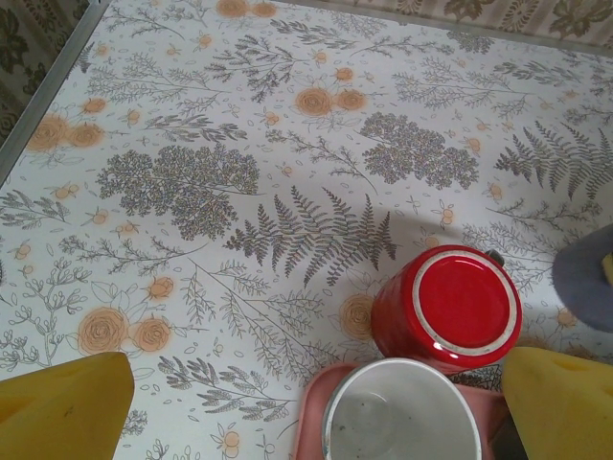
Depth reading at the surface at column 552, row 396? -> 7.5 centimeters.
How far off is the surface at column 246, row 446 from whoever took this picture? -> 27.7 centimeters.
So how far away from us is the surface at column 43, row 340 in this picture? -> 29.9 centimeters.
distance from camera to the surface at column 514, row 443? -> 26.8 centimeters.
